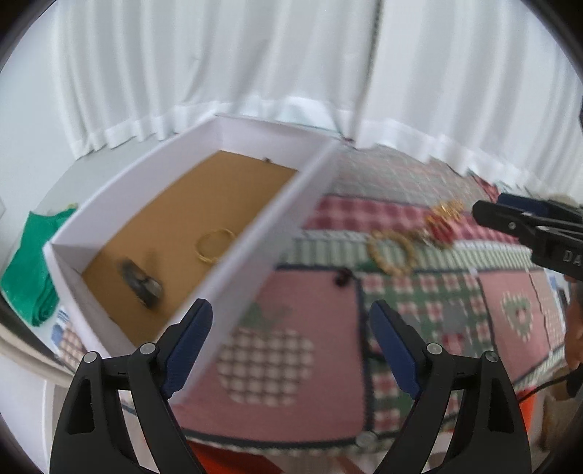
Judging from the image, how far is the spot at pixel (426, 302) from the spot at pixel (233, 52) in centimetres? Return JSON.
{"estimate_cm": 68.6}
Assess if the spot at pixel (259, 284) is at a larger distance from the camera than the spot at pixel (360, 358). Return JSON.
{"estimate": true}
Work out how far the spot at pixel (129, 347) is from the camera's viewpoint. Use centimetres. Return JSON.
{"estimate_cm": 19.8}
Do you think the spot at pixel (233, 52) or the spot at pixel (164, 280) is closer to the camera? Return JSON.
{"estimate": "spot at pixel (164, 280)"}
Where along the depth axis is the spot at pixel (426, 302), counting from the camera in centimetres? Return JSON.
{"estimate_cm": 27.8}
